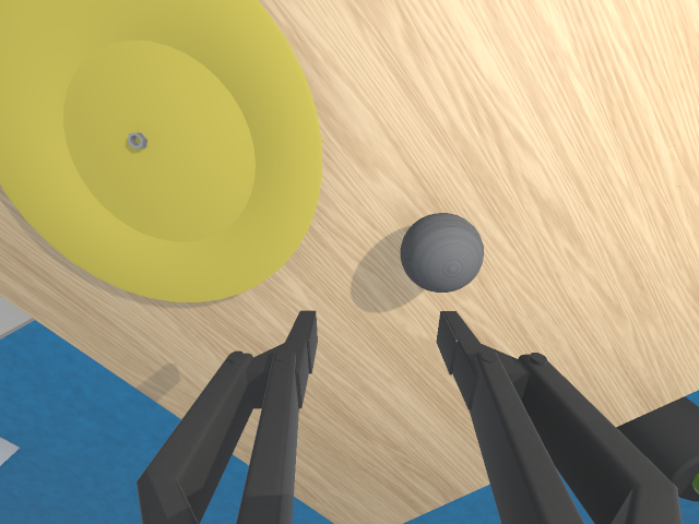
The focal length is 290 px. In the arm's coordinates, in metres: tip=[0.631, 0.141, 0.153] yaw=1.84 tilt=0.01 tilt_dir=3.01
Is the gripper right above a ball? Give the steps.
Ball: at (441, 252)
Where the gripper would land: (365, 239)
Offset right in the picture ≈ 0.045 m
Offset up in the picture ≈ 0.008 m, after correcting for the viewing angle (in raw pixels, the point is below the landing spot)
Picture right, in the arm's axes = (cos(yaw), sin(yaw)) = (cos(1.84), sin(1.84)) = (-0.266, 0.964)
Picture up, in the arm's axes = (-sin(yaw), cos(yaw)) = (-0.964, -0.266)
Move = offset right * picture right + offset up * picture up = 0.045 * (-0.266, 0.964) + 0.008 * (-0.964, -0.266) = (-0.020, 0.041) m
Goal = tip + move = (0.631, 0.141) + (-0.020, 0.041) = (0.611, 0.182) m
Distance to move = sqrt((-0.020)^2 + 0.041^2) = 0.046 m
Lined up (within 0.02 m)? 0.046 >= 0.02, so no
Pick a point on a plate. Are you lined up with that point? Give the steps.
Plate: at (197, 122)
Where the gripper would land: (365, 239)
Offset right in the picture ≈ -0.118 m
Offset up in the picture ≈ 0.085 m
Picture right, in the arm's axes = (cos(yaw), sin(yaw)) = (cos(1.84), sin(1.84)) = (-0.266, 0.964)
Picture up, in the arm's axes = (-sin(yaw), cos(yaw)) = (-0.964, -0.266)
Move = offset right * picture right + offset up * picture up = -0.118 * (-0.266, 0.964) + 0.085 * (-0.964, -0.266) = (-0.051, -0.136) m
Goal = tip + move = (0.631, 0.141) + (-0.051, -0.136) = (0.580, 0.005) m
Distance to move = sqrt((-0.051)^2 + (-0.136)^2) = 0.145 m
Lined up (within 0.02 m)? 0.145 >= 0.02, so no
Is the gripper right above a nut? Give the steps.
Nut: at (133, 141)
Where the gripper would land: (365, 239)
Offset right in the picture ≈ -0.163 m
Offset up in the picture ≈ 0.074 m
Picture right, in the arm's axes = (cos(yaw), sin(yaw)) = (cos(1.84), sin(1.84)) = (-0.266, 0.964)
Picture up, in the arm's axes = (-sin(yaw), cos(yaw)) = (-0.964, -0.266)
Move = offset right * picture right + offset up * picture up = -0.163 * (-0.266, 0.964) + 0.074 * (-0.964, -0.266) = (-0.028, -0.177) m
Goal = tip + move = (0.631, 0.141) + (-0.028, -0.177) = (0.603, -0.036) m
Distance to move = sqrt((-0.028)^2 + (-0.177)^2) = 0.179 m
Lined up (within 0.02 m)? 0.179 >= 0.02, so no
